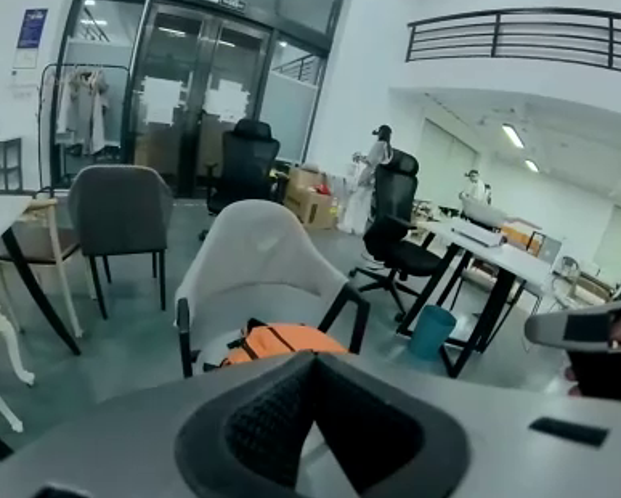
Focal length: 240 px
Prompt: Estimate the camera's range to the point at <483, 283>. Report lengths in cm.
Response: The depth is 148.4 centimeters.

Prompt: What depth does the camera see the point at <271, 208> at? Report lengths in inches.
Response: It's roughly 29.3 inches from the lens.

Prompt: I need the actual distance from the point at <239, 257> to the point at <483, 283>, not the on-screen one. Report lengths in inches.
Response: ~64.1 inches

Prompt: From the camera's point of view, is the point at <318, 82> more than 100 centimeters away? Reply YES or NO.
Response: YES

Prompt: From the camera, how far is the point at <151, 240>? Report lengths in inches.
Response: The depth is 38.3 inches.

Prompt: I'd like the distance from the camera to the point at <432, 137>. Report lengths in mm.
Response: The point at <432, 137> sits about 4572 millimeters away.

